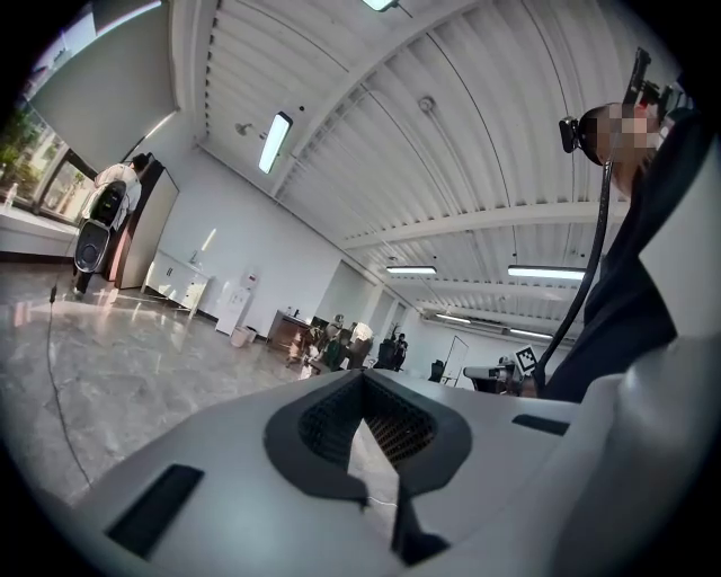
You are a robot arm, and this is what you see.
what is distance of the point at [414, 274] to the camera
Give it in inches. 177.5 inches
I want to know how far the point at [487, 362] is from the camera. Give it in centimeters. 443.4 centimeters
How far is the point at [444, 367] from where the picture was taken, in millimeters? 3148 millimeters
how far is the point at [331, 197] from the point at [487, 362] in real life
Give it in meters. 6.243 meters
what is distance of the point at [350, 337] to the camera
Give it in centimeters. 242.2 centimeters
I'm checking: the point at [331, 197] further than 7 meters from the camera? no
